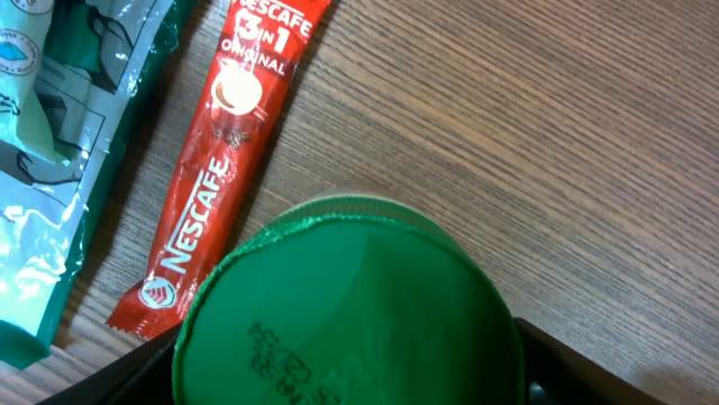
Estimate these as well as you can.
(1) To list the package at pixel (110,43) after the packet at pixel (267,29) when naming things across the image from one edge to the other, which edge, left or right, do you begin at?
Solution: right
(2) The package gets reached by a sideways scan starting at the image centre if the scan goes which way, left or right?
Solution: left
